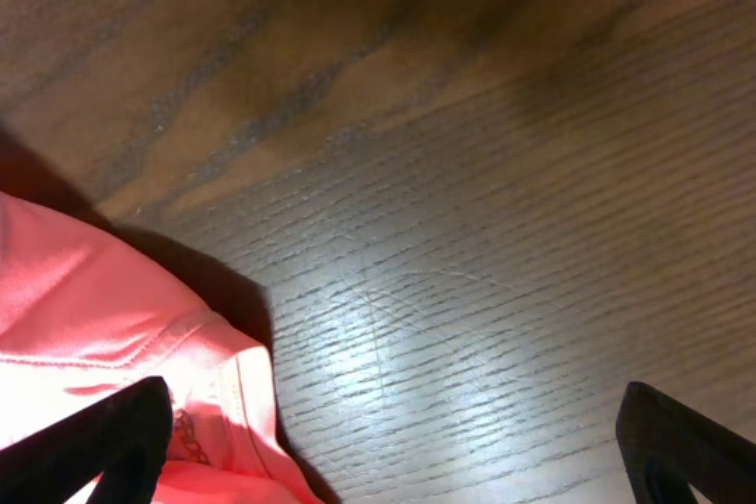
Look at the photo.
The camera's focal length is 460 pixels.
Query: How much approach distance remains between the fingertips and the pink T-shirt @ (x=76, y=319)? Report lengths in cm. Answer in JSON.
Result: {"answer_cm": 4.4}
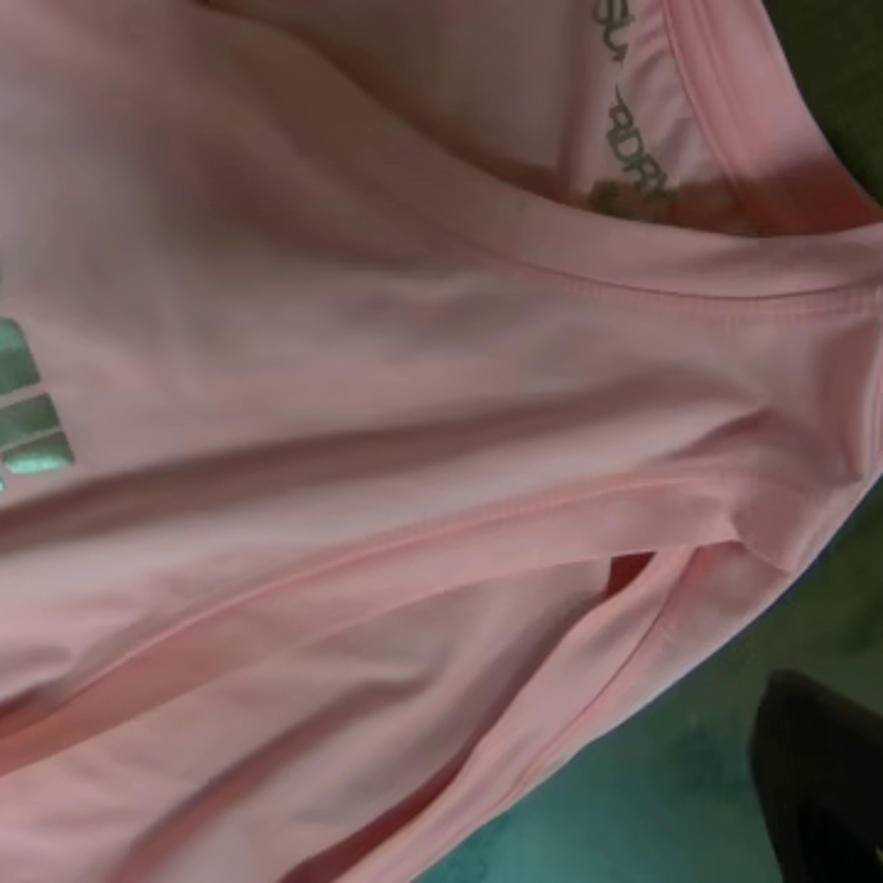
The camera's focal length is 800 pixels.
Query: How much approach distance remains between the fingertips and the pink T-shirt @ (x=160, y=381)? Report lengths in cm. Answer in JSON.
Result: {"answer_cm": 11.4}
